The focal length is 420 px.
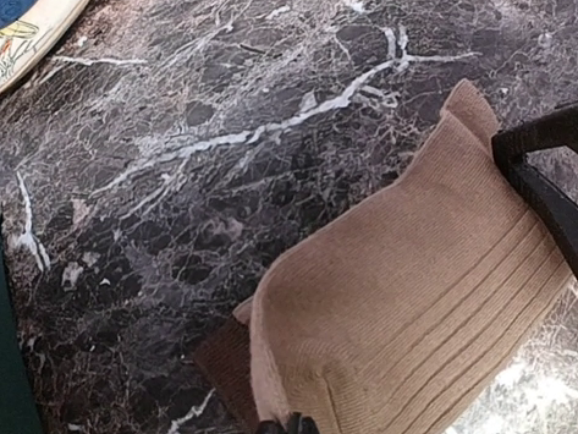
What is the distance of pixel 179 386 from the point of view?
18.3 cm

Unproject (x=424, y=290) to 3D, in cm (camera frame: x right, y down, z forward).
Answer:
(4.8, 2.6, 14.2)

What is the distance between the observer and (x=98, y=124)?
22.6 centimetres

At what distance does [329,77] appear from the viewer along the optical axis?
0.216 meters

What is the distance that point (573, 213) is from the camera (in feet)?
0.387

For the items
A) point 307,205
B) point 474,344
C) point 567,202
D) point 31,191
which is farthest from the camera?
point 31,191

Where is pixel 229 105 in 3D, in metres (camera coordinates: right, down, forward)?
(-0.032, -0.060, 0.219)

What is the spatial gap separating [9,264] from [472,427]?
263 millimetres

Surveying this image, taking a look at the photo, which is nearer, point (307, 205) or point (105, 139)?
point (307, 205)

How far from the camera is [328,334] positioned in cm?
13.8

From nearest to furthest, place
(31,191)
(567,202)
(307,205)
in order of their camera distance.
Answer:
1. (567,202)
2. (307,205)
3. (31,191)

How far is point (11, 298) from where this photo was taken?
20.4 centimetres

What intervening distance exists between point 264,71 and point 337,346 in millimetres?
153

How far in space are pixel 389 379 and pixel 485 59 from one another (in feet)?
0.593

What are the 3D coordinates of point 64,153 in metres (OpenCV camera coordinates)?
(-0.134, -0.038, 0.224)

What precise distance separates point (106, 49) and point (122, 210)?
115mm

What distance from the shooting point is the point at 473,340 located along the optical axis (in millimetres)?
144

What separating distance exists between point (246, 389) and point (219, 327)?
0.104 feet

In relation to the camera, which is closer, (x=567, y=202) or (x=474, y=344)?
(x=567, y=202)

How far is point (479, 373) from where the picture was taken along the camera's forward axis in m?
0.151

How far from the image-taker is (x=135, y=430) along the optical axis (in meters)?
0.179

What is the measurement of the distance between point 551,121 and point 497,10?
0.505 feet

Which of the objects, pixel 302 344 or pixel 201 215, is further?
pixel 201 215
